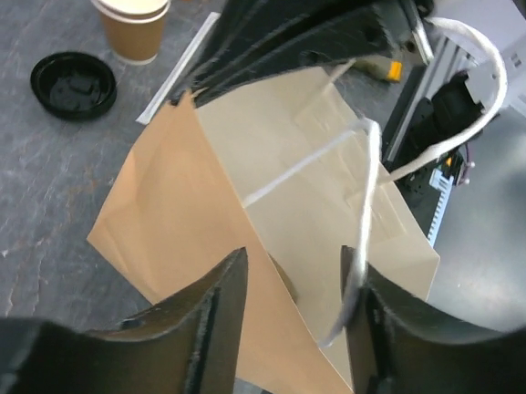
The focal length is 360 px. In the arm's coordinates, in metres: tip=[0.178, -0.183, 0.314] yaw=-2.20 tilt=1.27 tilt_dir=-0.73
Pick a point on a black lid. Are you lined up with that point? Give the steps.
Black lid: at (71, 83)
Where the gripper would land if it went straight down: (214, 316)
Offset right in the picture ≈ -0.200 m
Offset up in the picture ≈ 0.268 m
Picture right, in the arm's axes = (cos(yaw), sin(yaw)) = (cos(-2.20), sin(-2.20)) = (-0.589, -0.808)
Picture up, in the arm's axes = (-sin(yaw), cos(yaw)) = (0.808, -0.589)
Move = offset right × picture right + offset up × picture up = -0.200 × (-0.589, -0.808) + 0.268 × (0.808, -0.589) = (0.334, 0.004) m
Target = tip + move = (0.178, -0.183) + (0.334, 0.004) = (0.512, -0.179) m
Distance to move = √(0.334² + 0.004²) = 0.334 m
Lined up (within 0.02 m)? 0.334 ≥ 0.02, so no
